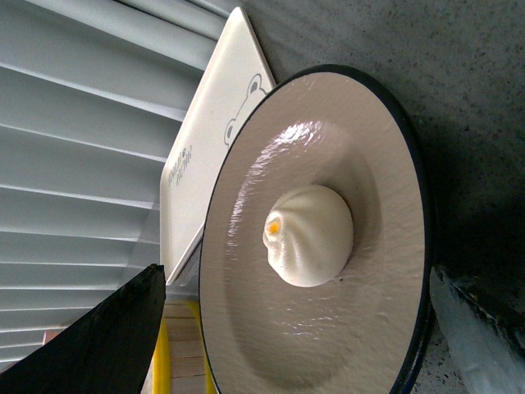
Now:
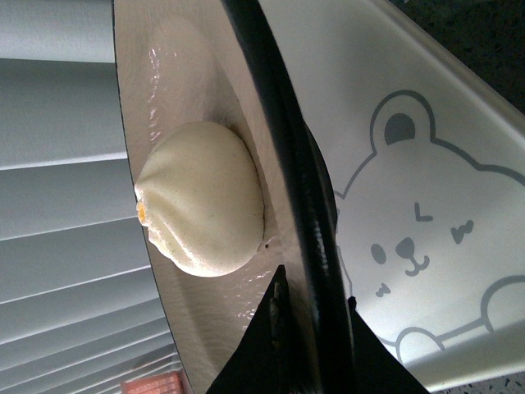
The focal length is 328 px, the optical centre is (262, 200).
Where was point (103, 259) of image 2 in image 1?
[86, 180]
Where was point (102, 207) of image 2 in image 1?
[106, 132]
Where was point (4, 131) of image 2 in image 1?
[78, 62]
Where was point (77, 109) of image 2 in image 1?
[120, 64]
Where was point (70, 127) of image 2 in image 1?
[113, 72]
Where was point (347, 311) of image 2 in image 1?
on the gripper
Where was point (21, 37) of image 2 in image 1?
[115, 19]
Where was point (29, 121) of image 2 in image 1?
[93, 61]
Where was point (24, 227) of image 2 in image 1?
[53, 128]
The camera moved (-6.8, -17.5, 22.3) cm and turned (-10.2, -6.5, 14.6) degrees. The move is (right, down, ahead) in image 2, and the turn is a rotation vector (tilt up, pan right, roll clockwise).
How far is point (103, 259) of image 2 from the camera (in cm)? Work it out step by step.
In image 1: (86, 180)
Lens distortion: small
Corrected for the turn = (86, 180) rotated by (10.2, 6.5, -14.6) degrees = (122, 163)
Disparity in y = 163 - 259 = -96 px
Pixels from centre = 163 - 200 = -37 px
Depth = (focal length * move down - pixels from centre * move ahead) / disparity = (328 * (-17.5) - (-37) * 22.3) / (-96) = (-5740 - (-825.1)) / (-96) = -4914.9 / (-96) = 51.2 cm
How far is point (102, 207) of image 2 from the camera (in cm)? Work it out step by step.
In image 1: (106, 132)
Lens distortion: small
Corrected for the turn = (106, 132) rotated by (10.2, 6.5, -14.6) degrees = (125, 111)
Disparity in y = 111 - 207 = -96 px
Pixels from centre = 111 - 200 = -89 px
Depth = (focal length * move down - pixels from centre * move ahead) / disparity = (328 * (-17.5) - (-89) * 22.3) / (-96) = (-5740 - (-1984.7)) / (-96) = -3755.3 / (-96) = 39.1 cm
